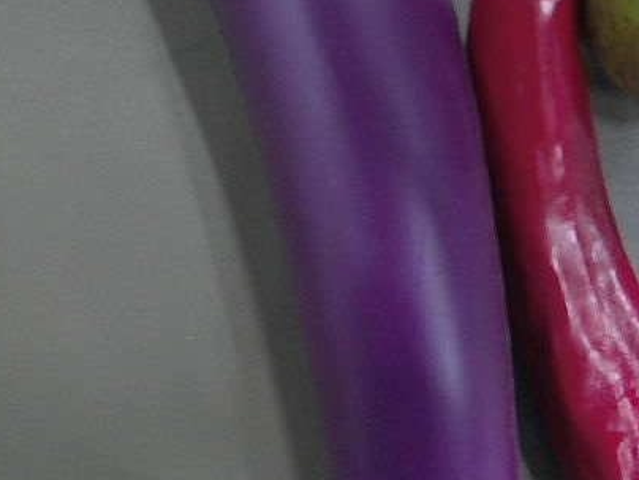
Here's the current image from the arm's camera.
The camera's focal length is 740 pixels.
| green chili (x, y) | Not in view |
| the eggplant @ (396, 228) depth value | 13 cm |
